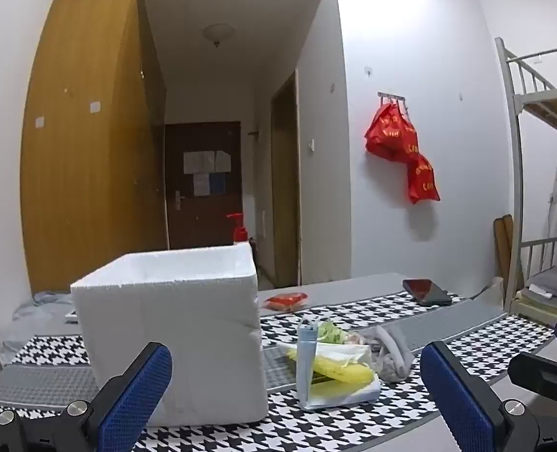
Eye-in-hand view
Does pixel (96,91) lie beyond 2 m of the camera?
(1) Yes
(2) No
2
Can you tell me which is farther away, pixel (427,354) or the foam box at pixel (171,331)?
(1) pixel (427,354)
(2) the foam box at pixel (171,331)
2
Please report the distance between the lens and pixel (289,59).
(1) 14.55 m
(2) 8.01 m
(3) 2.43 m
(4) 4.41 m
3
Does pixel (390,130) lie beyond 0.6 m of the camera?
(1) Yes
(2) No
1
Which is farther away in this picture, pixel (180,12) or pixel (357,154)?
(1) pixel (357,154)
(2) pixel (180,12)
2
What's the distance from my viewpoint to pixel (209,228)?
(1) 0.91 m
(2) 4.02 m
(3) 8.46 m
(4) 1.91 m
2
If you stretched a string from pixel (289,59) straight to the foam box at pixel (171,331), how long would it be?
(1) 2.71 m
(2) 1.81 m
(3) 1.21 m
1
